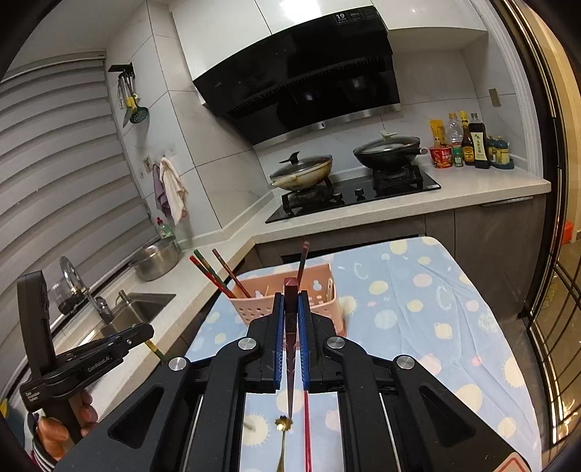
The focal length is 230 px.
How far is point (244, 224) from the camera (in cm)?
110.6
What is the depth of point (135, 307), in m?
0.765
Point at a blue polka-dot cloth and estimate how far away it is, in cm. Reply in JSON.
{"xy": [408, 298], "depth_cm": 42.0}
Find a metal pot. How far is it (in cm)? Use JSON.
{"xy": [301, 174], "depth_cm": 94.5}
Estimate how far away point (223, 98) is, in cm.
88.6
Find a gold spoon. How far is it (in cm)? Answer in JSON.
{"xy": [283, 423], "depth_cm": 26.3}
